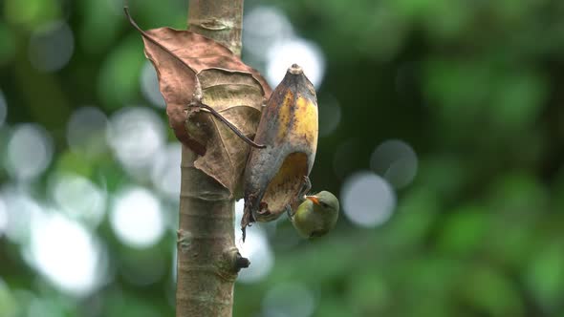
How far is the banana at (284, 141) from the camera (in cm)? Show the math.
Opposite edges: (298, 64), (270, 220)
Real size ≈ 10.9 cm
Size in the image = √((298 - 270)² + (220 - 64)²) = 158 px
Focal length ≈ 4110 px
Depth = focal length × real size / size in the image = 4110 × 10.9 / 158 = 283.5 cm
